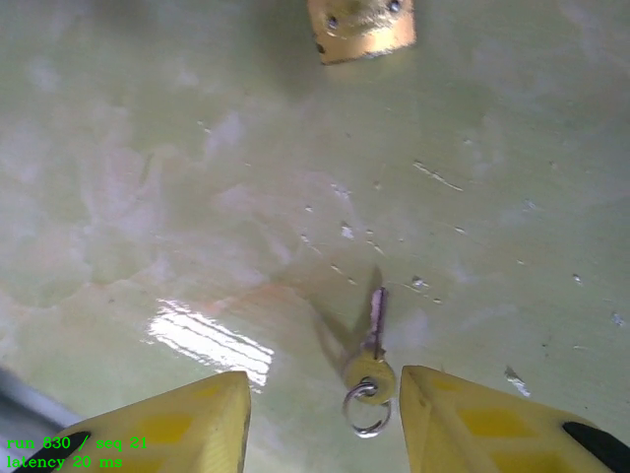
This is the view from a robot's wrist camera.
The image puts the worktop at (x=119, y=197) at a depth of 13.7 cm.
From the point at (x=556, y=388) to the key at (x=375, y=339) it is 5.2 cm.
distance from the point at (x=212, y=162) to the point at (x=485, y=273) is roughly 9.4 cm
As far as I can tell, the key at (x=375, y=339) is 11.7 cm from the camera.
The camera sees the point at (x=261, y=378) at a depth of 12.4 cm.
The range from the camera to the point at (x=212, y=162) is 13.1 cm.
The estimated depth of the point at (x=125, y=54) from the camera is 14.0 cm.
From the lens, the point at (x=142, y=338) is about 13.3 cm away.
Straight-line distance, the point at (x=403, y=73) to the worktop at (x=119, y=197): 10.6 cm.
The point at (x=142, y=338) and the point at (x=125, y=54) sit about 10.3 cm from each other.
